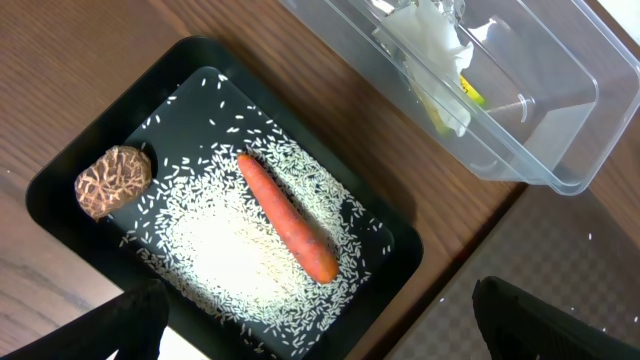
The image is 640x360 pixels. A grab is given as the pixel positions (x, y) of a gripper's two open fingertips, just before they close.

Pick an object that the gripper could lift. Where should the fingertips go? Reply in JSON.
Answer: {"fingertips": [[263, 234], [305, 202]]}

